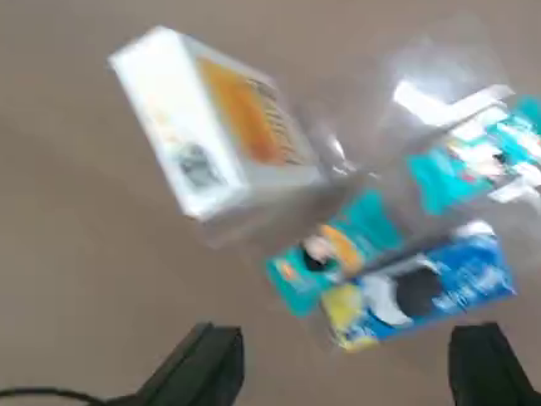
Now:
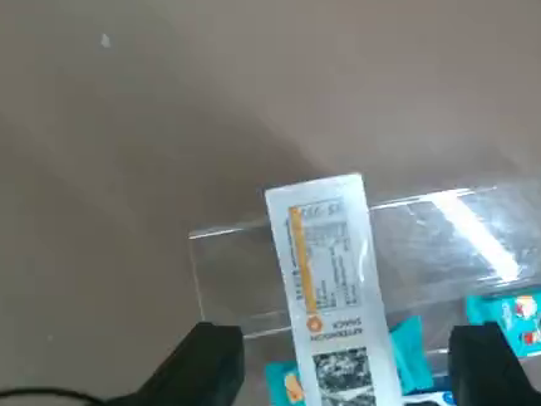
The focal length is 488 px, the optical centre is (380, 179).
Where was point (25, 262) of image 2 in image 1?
[101, 253]
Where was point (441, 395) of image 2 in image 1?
[425, 257]
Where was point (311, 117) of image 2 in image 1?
[271, 70]
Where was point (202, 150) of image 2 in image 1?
hidden
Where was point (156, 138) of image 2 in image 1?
hidden
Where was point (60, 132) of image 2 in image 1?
[95, 147]
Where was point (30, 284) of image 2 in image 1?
[109, 269]
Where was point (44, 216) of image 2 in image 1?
[103, 214]
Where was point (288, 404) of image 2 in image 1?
[287, 286]
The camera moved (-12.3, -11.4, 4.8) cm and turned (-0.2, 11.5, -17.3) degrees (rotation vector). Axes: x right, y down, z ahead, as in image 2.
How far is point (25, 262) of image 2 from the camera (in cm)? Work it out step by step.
In image 1: (101, 253)
Lens distortion: small
With the camera's turn undone = (101, 253) rotated by (0.2, -11.5, 17.3) degrees = (-58, 147)
Parallax in y = 147 - 262 = -115 px
Pixels from centre = 147 - 179 = -32 px
Depth = (focal length * move down - pixels from centre * move ahead) / parallax = (488 * (-11.4) - (-32) * 4.8) / (-115) = (-5563.2 - (-153.6)) / (-115) = -5409.6 / (-115) = 47.0 cm
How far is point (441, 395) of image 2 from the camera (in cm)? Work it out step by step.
In image 1: (425, 257)
Lens distortion: small
With the camera's turn undone = (425, 257) rotated by (0.2, -11.5, 17.3) degrees = (303, 251)
Parallax in y = 251 - 395 = -144 px
Pixels from centre = 251 - 179 = 72 px
Depth = (focal length * move down - pixels from centre * move ahead) / parallax = (488 * (-11.4) - 72 * 4.8) / (-144) = (-5563.2 - 345.6) / (-144) = -5908.8 / (-144) = 41.0 cm
